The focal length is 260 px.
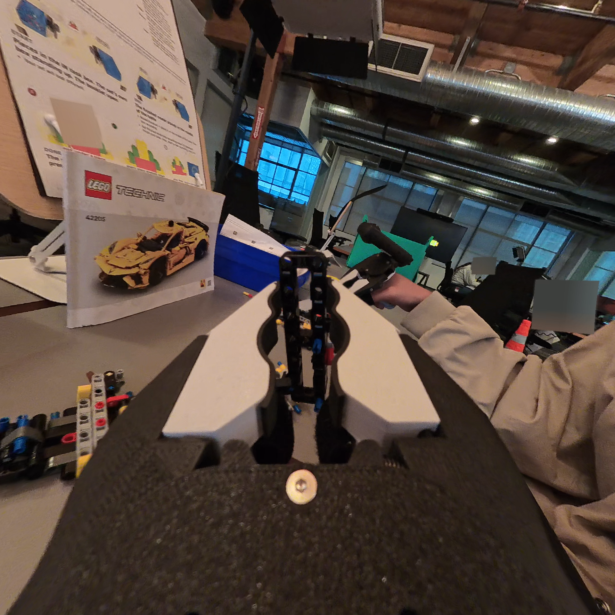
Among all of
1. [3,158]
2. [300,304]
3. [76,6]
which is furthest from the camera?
[300,304]

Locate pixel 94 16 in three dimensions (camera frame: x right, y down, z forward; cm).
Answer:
(-26.5, -36.1, 32.0)

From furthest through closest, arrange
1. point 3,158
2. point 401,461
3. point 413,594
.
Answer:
1. point 3,158
2. point 401,461
3. point 413,594

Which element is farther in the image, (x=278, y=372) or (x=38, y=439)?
(x=278, y=372)

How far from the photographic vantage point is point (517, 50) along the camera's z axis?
3.04 meters

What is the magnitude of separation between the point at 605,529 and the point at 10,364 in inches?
24.20

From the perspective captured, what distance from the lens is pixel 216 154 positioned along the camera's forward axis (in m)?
1.32

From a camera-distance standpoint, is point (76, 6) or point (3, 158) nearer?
point (3, 158)

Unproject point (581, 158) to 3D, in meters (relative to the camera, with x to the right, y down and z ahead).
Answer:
(4.072, -2.223, 3.838)

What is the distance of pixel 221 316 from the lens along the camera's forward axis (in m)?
0.45

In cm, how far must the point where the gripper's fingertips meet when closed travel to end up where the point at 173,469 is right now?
11.3

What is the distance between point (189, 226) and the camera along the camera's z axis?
1.422ft

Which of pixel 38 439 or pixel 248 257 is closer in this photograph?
pixel 38 439

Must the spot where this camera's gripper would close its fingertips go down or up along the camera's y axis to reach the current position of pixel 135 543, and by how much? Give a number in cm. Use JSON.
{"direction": "down", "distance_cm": 5.3}

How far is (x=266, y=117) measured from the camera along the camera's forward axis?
408.7cm

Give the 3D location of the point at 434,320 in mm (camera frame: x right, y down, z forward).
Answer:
(249, 26, 505)

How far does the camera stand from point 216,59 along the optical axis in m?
4.44

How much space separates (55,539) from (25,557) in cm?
16.3

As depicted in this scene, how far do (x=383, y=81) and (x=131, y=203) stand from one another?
12.927 feet

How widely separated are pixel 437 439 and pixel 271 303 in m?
0.08

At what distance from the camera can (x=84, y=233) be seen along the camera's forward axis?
0.914 ft

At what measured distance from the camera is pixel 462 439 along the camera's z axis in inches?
2.43

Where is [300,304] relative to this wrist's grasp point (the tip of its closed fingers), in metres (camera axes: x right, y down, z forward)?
(-0.015, 0.008, 0.399)

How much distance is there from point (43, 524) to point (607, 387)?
54.2 cm

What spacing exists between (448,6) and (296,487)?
4.63 meters

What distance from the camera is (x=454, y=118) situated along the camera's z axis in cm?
424.9

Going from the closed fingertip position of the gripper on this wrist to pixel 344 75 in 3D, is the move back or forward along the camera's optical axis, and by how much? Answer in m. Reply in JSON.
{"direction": "forward", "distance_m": 0.575}
